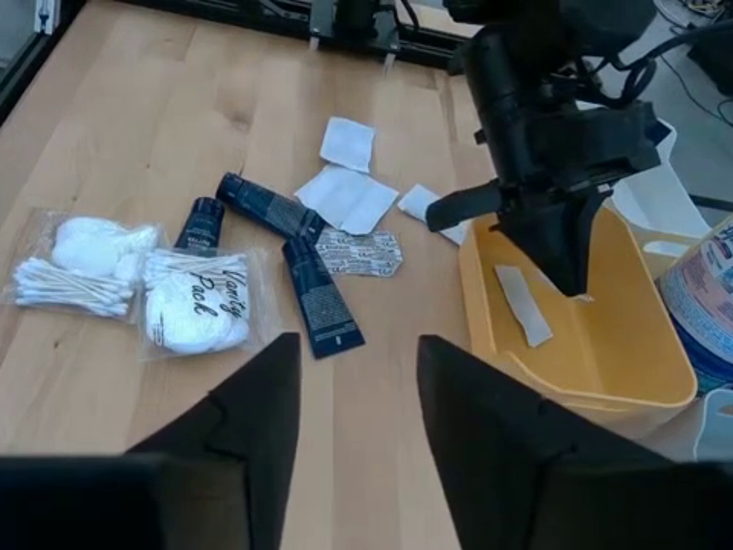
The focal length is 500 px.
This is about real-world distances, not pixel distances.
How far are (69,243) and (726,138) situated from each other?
10.722 feet

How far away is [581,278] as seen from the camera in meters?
0.391

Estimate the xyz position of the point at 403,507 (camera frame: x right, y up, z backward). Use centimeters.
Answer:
(2.5, -15.8, -34.2)

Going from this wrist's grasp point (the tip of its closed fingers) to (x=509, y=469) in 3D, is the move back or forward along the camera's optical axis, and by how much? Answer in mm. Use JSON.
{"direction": "back", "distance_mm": 40}

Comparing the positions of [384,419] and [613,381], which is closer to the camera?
[384,419]

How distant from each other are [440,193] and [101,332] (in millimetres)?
367

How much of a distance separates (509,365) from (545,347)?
0.395 feet

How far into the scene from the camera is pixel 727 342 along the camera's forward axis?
403mm

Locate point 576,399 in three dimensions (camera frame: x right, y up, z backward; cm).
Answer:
(13.8, -8.2, -34.3)

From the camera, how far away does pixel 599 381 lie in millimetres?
450

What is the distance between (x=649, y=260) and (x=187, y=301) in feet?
1.410

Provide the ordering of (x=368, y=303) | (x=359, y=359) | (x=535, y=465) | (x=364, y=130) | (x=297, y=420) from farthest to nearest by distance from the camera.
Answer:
1. (x=364, y=130)
2. (x=368, y=303)
3. (x=359, y=359)
4. (x=297, y=420)
5. (x=535, y=465)

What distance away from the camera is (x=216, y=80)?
566mm

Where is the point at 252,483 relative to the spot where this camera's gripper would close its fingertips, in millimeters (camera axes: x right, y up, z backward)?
(-14, -8, 50)

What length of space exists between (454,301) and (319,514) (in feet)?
0.730

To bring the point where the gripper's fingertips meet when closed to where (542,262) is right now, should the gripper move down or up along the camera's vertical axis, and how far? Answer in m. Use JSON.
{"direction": "up", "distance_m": 0.028}

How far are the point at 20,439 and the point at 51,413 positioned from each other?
0.022 meters

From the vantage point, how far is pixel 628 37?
31.7 cm

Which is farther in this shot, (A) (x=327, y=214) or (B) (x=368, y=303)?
(A) (x=327, y=214)

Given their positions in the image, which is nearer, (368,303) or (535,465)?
(535,465)

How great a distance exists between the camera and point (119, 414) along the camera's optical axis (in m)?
0.321

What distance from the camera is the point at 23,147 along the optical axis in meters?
0.431

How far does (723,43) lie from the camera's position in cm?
312.2

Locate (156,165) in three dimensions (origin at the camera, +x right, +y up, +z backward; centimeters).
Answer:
(-20.3, 10.6, -46.1)

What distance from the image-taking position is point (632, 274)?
0.447m

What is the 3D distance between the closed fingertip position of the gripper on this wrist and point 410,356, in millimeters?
312

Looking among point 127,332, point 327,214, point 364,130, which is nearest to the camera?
point 127,332
